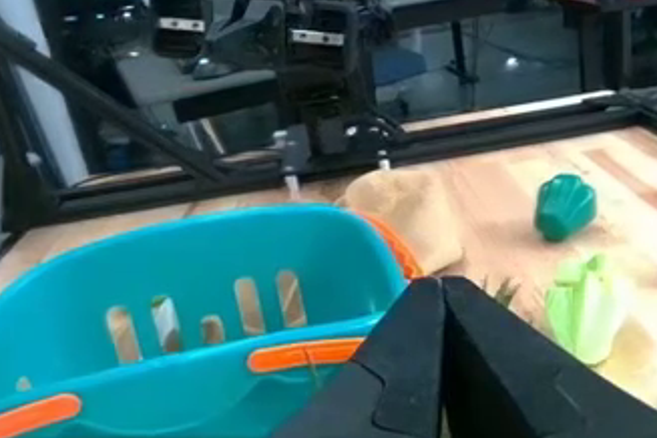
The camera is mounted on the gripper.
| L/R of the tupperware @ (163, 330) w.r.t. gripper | left |
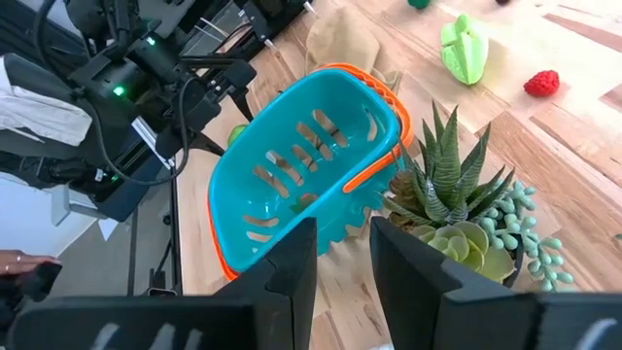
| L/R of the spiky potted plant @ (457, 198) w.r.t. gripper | right |
